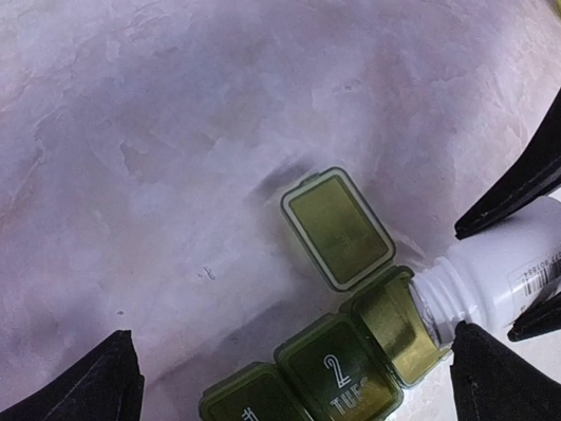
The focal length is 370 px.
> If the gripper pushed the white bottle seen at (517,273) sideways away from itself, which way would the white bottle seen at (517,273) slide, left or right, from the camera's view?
Right
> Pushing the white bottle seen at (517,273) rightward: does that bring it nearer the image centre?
No
